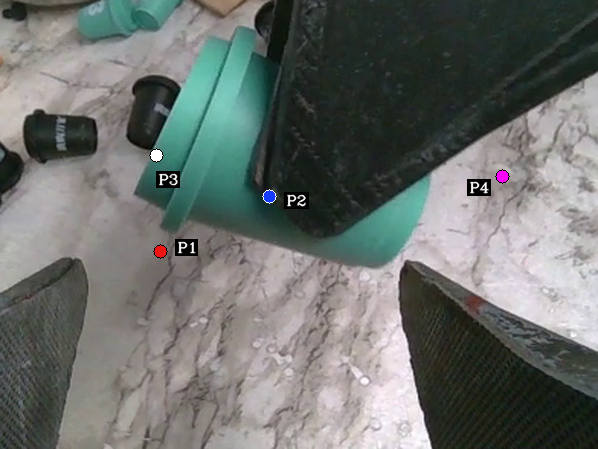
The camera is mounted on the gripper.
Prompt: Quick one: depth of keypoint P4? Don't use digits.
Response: thirty-five centimetres

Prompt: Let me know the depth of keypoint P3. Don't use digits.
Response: nine centimetres

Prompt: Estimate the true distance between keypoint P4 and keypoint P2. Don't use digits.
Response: twenty-nine centimetres

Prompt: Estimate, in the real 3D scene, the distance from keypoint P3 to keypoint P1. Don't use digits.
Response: twenty-six centimetres

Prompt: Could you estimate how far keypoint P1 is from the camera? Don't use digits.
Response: thirty-four centimetres

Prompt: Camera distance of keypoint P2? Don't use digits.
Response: nine centimetres

